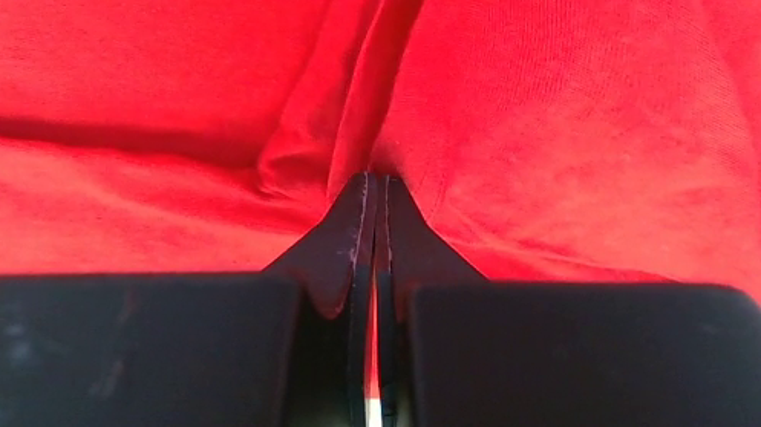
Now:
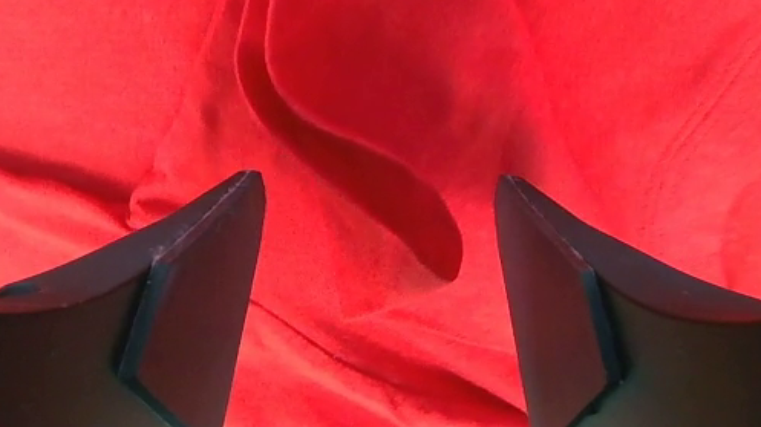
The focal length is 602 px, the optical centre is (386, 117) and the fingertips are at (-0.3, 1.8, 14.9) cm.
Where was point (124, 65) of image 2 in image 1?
[243, 17]
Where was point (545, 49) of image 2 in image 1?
out of view
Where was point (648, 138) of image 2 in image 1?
out of view
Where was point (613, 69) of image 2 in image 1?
out of view
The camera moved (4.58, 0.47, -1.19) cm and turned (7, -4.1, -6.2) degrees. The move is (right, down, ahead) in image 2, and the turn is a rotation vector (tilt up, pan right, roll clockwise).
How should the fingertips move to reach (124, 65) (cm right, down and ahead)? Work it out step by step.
In image 1: (243, 17)
Lens distortion: small
Without the rotation = (243, 17) rotated by (-7, 4.1, 6.2) degrees = (297, 80)
Shift in x = 297 - 124 = 173 px
Pixels from centre = 297 - 386 = -89 px
Depth = (focal length × move right - pixels from centre × move ahead) / shift = (602 × 4.58 - (-89) × (-1.19)) / 173 = (2757.16 - 105.91) / 173 = 2651.25 / 173 = 15.3 cm
Right of the camera = (x - centre x) × depth / focal length = (124 - 386) × 15.3 / 602 = -6.7 cm
Down from the camera = (y - centre y) × depth / focal length = (65 - 117) × 15.3 / 602 = -1.3 cm
From the fingertips = (right, down, depth) - fingertips = (-6.7, -1.3, 15.3) - (-0.3, 1.8, 14.9) = (-6.4, -3.1, 0.4) cm
If I closed now, would that point be between the fingertips? no
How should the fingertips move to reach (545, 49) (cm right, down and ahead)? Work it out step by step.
In image 1: out of view, so can't triangulate
Depth by eye ≈ 14.6 cm
Right of the camera = (x - centre x) × depth / focal length = (545 - 386) × 14.6 / 602 = 3.9 cm
Down from the camera = (y - centre y) × depth / focal length = (49 - 117) × 14.6 / 602 = -1.6 cm
From the fingertips = (right, down, depth) - fingertips = (3.9, -1.6, 14.6) - (-0.3, 1.8, 14.9) = (4.2, -3.4, -0.3) cm
If I closed now, would that point be between the fingertips? no
